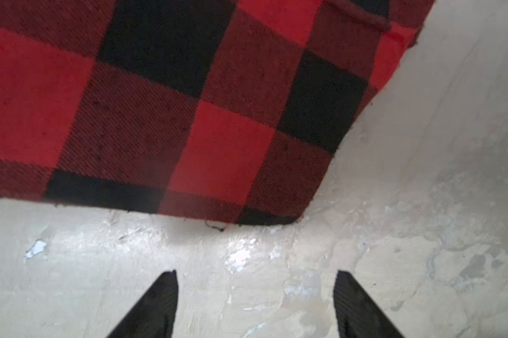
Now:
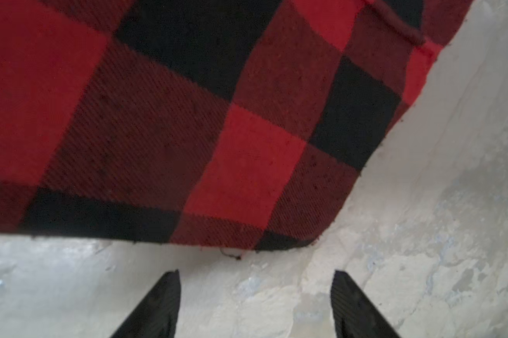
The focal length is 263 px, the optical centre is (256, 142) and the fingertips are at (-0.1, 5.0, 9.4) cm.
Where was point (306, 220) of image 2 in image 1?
[284, 198]
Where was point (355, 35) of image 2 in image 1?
[316, 30]
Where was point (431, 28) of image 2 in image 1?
[401, 13]
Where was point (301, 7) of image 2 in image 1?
[255, 14]
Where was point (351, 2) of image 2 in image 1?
[308, 1]
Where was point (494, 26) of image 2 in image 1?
[489, 1]
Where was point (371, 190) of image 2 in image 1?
[356, 172]
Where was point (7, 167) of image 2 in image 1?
[34, 154]
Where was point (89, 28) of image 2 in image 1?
[77, 55]
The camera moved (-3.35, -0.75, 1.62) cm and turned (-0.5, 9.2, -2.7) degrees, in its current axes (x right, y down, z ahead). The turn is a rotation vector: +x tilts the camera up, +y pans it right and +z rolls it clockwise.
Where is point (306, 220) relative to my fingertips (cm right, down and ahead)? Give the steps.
In image 1: (284, 198)
Lens distortion: small
Corrected for the turn = (284, 198) rotated by (0.5, -9.2, 2.7) degrees = (239, 196)
Shift in x = 239 - 306 = -67 px
Pixels from centre = 239 - 256 = -17 px
Depth = (focal length * move right - pixels from centre * move ahead) / shift = (263 * (-3.35) - (-17) * 1.62) / (-67) = (-881.05 - (-27.54)) / (-67) = -853.51 / (-67) = 12.7 cm
Right of the camera ≈ 2.5 cm
Down from the camera ≈ 3.5 cm
From the fingertips = (right, down, depth) - fingertips = (2.5, 3.5, 12.7) - (-0.1, 5.0, 9.4) = (2.6, -1.5, 3.3) cm
Would closing now pinch that exact spot? no
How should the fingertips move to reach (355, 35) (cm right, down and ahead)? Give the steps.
In image 1: (316, 30)
Lens distortion: small
Corrected for the turn = (316, 30) rotated by (0.5, -9.2, 2.7) degrees = (278, 32)
Shift in x = 278 - 355 = -77 px
Pixels from centre = 278 - 256 = 22 px
Depth = (focal length * move right - pixels from centre * move ahead) / shift = (263 * (-3.35) - 22 * 1.62) / (-77) = (-881.05 - 35.64) / (-77) = -916.69 / (-77) = 11.9 cm
Right of the camera ≈ 4.5 cm
Down from the camera ≈ -4.5 cm
From the fingertips = (right, down, depth) - fingertips = (4.5, -4.5, 11.9) - (-0.1, 5.0, 9.4) = (4.6, -9.5, 2.5) cm
Would closing now pinch that exact spot? no
